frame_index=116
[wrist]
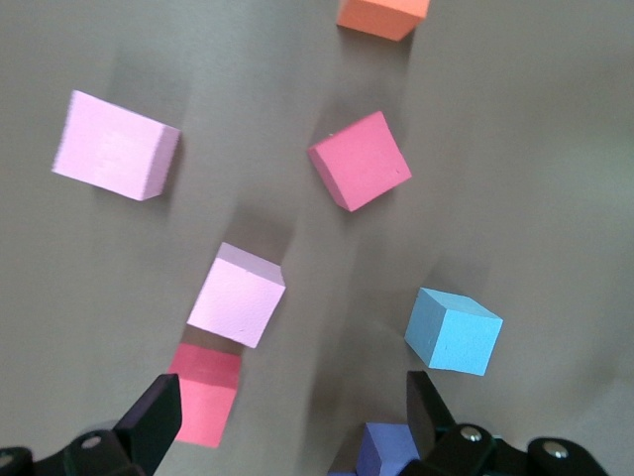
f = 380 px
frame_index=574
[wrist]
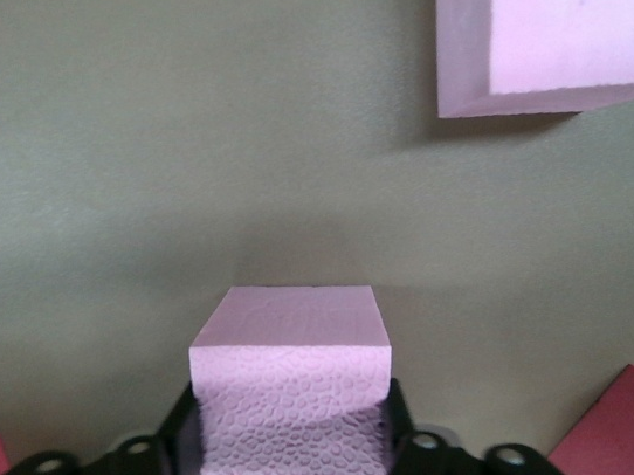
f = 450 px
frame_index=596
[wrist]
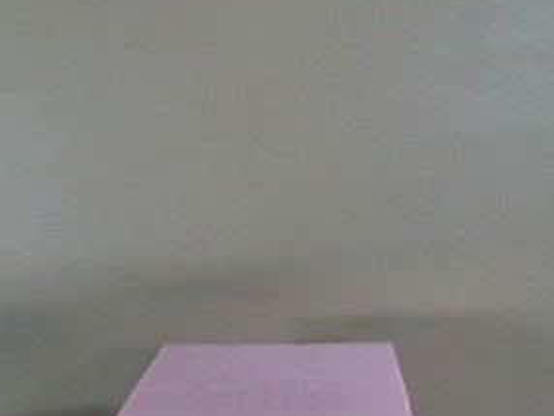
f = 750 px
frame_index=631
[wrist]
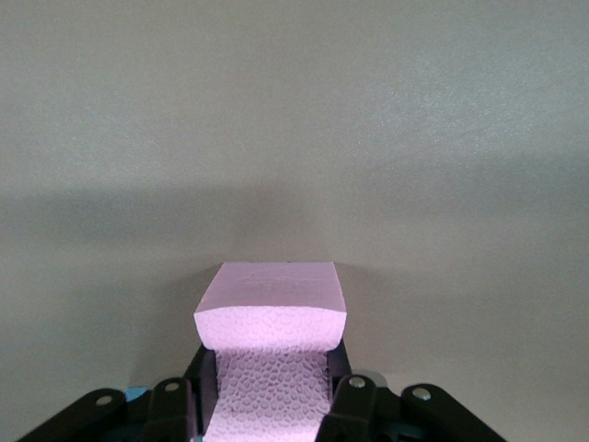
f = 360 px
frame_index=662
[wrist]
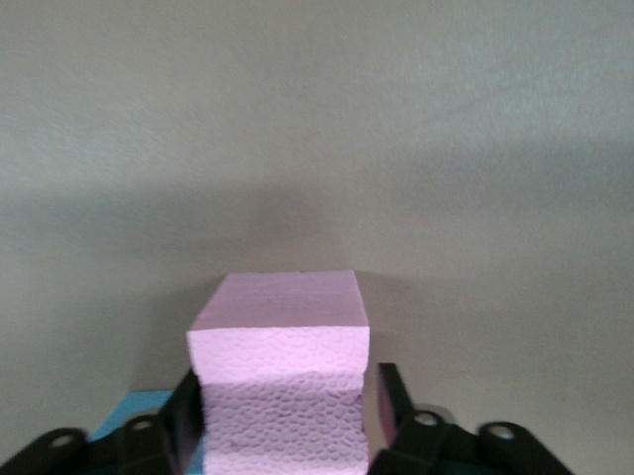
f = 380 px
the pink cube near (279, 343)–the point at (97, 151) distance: 13 cm
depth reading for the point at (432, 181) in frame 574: 18 cm
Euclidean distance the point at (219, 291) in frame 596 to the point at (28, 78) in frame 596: 9 cm
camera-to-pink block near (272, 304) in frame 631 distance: 13 cm
